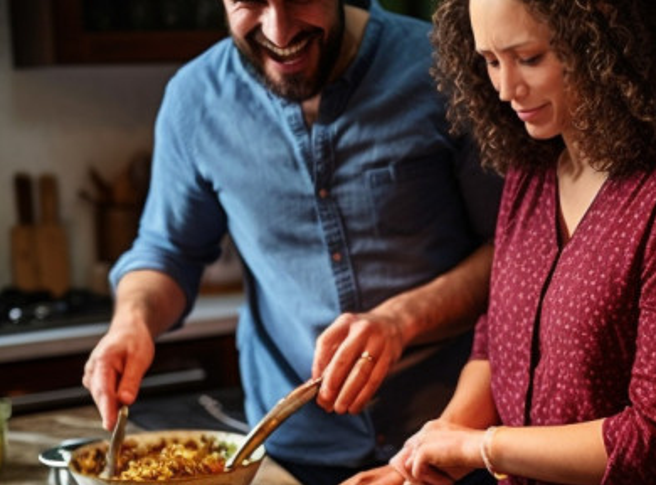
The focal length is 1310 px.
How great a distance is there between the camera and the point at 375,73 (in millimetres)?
2668

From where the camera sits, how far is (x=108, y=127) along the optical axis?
4.85 m

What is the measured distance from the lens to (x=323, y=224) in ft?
8.69

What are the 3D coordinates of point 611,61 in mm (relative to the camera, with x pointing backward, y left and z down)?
(-1865, -404, -259)

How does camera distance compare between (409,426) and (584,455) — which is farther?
(409,426)

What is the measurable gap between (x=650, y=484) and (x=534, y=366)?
0.29 meters

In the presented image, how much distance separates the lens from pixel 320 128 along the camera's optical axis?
263 cm

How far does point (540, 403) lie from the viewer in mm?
1985

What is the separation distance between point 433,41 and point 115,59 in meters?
2.34

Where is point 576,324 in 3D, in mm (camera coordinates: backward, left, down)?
(-1900, -364, 119)

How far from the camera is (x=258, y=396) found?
2892 millimetres

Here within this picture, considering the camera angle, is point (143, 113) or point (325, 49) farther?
point (143, 113)

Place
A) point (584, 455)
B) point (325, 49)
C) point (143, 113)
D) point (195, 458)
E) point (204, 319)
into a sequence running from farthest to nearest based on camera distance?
point (143, 113), point (204, 319), point (325, 49), point (195, 458), point (584, 455)

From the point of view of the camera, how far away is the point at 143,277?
2.73 metres

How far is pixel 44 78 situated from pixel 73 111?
0.48ft

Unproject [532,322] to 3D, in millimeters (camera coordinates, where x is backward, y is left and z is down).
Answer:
(-2005, -315, 123)

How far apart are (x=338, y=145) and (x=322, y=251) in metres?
0.22

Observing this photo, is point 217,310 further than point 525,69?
Yes

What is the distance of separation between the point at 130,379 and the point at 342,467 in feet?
1.93

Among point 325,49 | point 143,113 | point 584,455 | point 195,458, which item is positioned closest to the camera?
point 584,455

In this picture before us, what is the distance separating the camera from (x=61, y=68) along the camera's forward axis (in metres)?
4.76

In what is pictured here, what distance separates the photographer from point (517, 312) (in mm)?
2044

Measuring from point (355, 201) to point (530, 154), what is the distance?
557 mm
